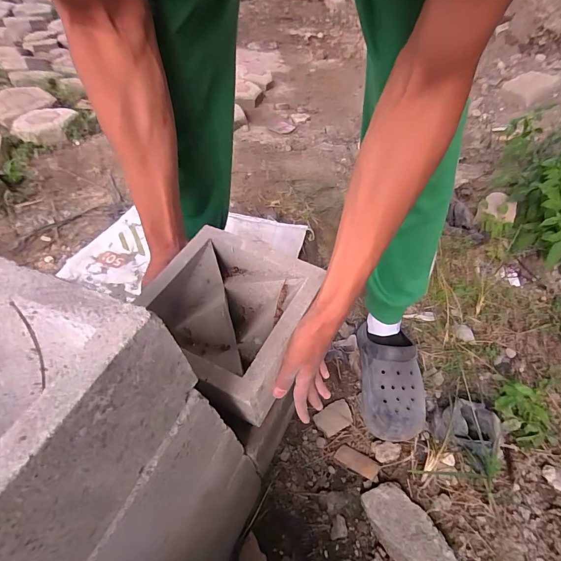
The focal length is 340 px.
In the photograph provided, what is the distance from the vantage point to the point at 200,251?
0.50 metres

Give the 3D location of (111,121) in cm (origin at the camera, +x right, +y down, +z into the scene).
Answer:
(-17.6, -16.6, 39.6)

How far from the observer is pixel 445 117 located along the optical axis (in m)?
0.28

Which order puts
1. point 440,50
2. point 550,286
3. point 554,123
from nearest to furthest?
point 440,50, point 550,286, point 554,123

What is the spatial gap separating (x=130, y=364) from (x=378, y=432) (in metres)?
0.48

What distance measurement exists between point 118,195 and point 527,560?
1.27 m

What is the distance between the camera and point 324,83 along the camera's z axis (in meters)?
1.92

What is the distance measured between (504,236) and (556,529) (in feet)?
2.06

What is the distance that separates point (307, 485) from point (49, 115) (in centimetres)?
143.5

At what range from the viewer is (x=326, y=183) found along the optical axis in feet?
3.85

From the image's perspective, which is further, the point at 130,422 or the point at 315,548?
the point at 315,548

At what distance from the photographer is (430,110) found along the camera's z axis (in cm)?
28.5

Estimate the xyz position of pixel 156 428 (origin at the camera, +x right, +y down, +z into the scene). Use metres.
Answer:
(-0.084, 0.103, 0.236)

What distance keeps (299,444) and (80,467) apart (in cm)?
49.3

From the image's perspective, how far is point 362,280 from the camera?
0.36 m

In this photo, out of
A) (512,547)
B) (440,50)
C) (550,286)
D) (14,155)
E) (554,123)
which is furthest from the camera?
(554,123)

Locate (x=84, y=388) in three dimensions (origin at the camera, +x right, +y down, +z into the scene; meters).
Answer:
(-0.095, 0.054, 0.175)

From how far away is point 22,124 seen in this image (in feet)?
4.17

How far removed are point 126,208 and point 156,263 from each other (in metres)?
0.69

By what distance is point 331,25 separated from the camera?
2.37m

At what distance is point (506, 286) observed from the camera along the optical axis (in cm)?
77.0

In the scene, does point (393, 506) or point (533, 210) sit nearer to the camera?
point (393, 506)

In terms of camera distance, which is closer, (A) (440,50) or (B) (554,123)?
(A) (440,50)
